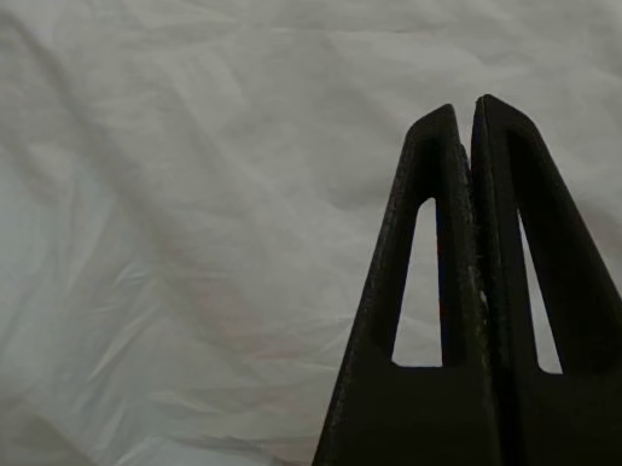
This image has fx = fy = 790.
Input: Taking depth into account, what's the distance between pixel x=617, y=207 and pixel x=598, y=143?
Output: About 3.6 centimeters, straight-line.
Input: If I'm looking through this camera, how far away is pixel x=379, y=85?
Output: Roughly 41.3 centimeters from the viewpoint.
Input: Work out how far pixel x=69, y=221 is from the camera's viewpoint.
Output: The depth is 48.9 centimeters.
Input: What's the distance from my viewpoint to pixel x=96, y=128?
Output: Depth: 45.4 centimeters.
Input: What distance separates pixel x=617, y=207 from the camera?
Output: It's 40.5 centimeters away.
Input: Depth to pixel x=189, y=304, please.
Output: Around 48.1 centimeters.
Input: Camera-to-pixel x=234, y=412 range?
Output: Somewhere near 50.1 centimeters.
